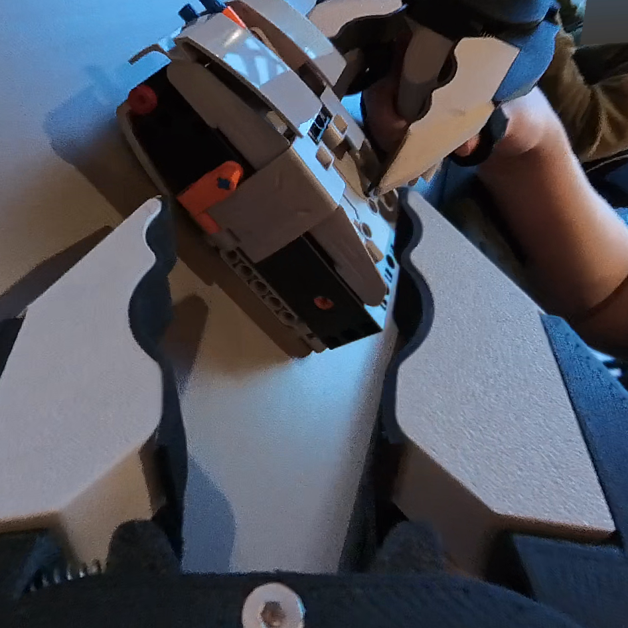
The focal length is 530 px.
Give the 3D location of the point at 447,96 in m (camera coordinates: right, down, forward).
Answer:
(0.053, -0.089, 0.208)

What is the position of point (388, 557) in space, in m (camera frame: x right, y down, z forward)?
(0.008, 0.026, 0.063)

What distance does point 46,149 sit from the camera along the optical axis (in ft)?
0.470

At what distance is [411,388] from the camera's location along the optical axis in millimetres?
81

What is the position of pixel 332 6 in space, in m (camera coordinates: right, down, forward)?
(0.008, -0.139, 0.224)

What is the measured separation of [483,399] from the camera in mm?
80

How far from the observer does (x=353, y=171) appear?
187mm

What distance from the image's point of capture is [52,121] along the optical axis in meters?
0.148

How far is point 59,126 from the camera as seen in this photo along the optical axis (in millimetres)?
149

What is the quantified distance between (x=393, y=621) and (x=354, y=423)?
16.2cm

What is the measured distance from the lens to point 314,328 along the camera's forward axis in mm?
193

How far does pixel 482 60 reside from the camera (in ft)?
0.727

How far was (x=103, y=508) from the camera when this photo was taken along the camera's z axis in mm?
68
